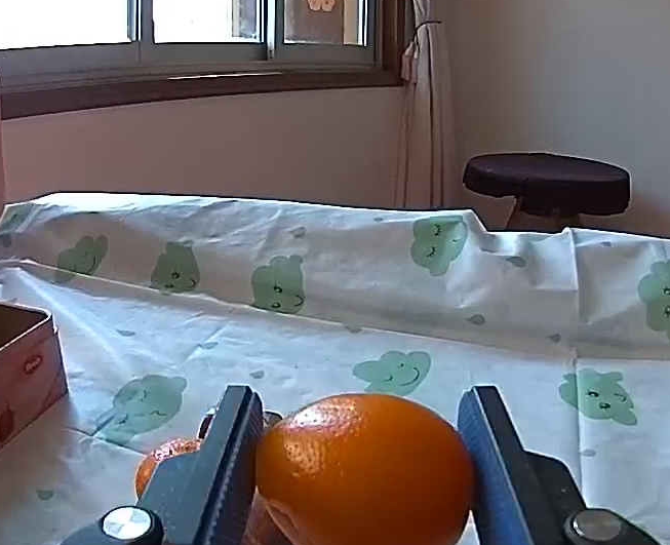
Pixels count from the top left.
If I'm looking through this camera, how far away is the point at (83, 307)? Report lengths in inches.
18.1 inches
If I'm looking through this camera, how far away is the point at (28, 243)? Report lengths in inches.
21.5 inches
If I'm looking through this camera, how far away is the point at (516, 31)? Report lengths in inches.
94.0 inches
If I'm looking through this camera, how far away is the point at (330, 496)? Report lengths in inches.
3.8 inches
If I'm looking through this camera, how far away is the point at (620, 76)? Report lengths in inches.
86.8 inches
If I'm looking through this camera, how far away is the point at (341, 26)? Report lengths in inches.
90.0 inches
